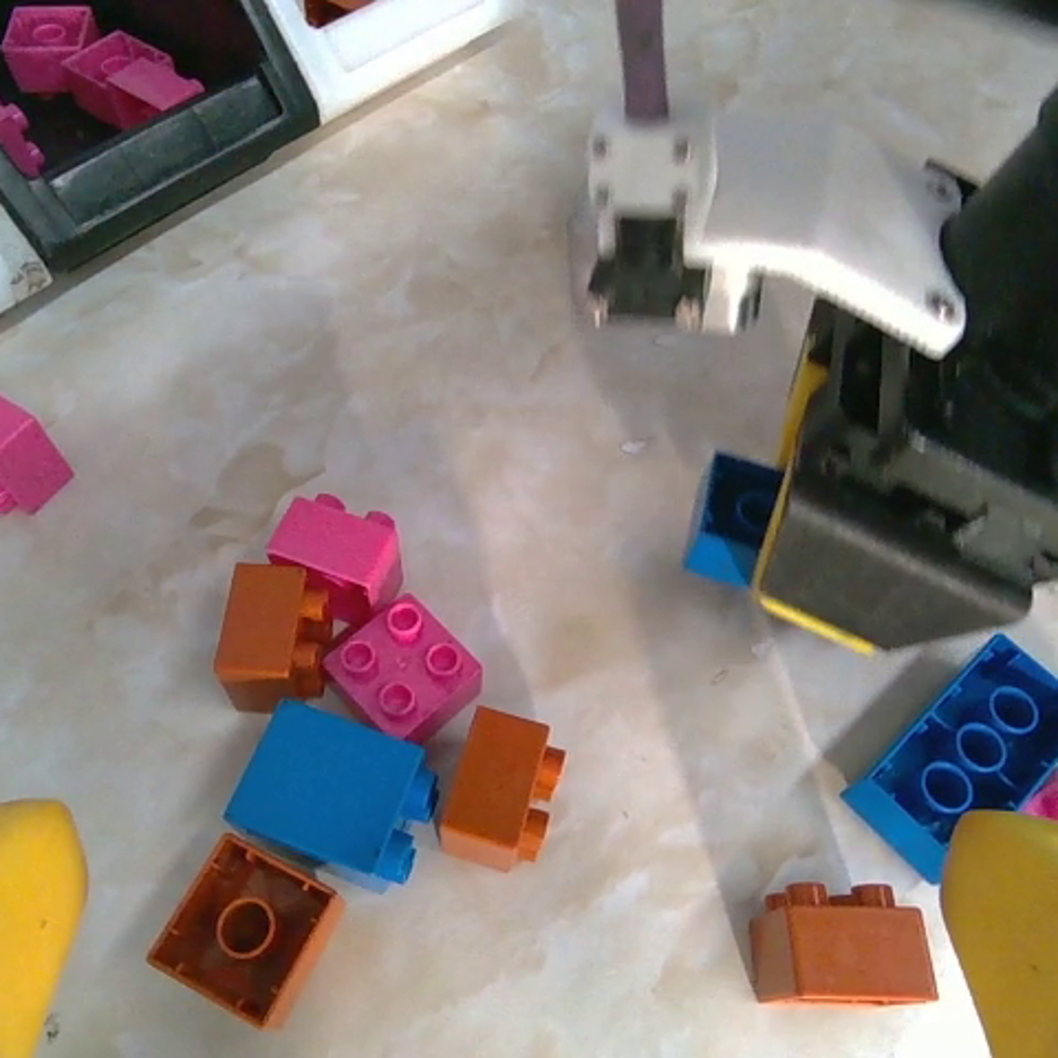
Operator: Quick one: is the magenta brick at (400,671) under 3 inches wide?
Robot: yes
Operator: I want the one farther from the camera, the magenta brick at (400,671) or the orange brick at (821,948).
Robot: the magenta brick
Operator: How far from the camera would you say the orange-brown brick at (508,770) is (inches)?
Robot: about 8.2 inches
